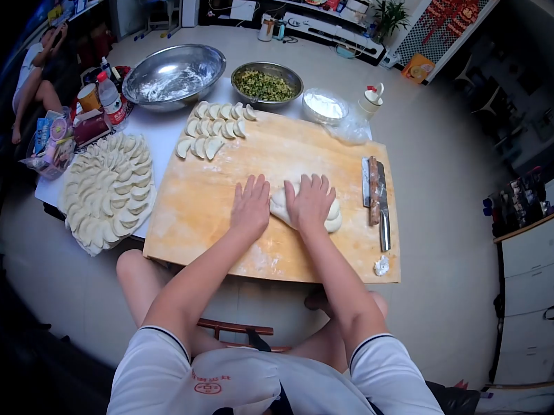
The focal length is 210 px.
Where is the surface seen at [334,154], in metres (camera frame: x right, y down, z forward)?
(0.176, -0.166, 0.630)

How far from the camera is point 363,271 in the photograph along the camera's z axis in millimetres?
506

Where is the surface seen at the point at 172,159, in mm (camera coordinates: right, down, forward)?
(-283, -125, 514)

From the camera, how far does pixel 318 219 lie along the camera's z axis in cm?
45.5

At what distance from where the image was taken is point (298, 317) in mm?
851

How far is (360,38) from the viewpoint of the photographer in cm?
156.2

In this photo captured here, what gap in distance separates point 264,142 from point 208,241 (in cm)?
32.3

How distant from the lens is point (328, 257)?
396 millimetres

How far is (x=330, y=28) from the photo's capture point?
1.489 m

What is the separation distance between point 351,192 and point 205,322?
0.748 m

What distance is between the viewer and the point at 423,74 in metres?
1.892

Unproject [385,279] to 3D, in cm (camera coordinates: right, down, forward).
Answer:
(29.4, 20.2, 50.7)

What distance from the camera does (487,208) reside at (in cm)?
148.9

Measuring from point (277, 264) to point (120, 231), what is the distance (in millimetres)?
419

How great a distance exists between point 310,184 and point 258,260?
210 millimetres

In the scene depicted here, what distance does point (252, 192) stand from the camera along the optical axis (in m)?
0.519

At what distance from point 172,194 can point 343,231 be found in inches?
17.91

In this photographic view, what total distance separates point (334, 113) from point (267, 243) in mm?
548
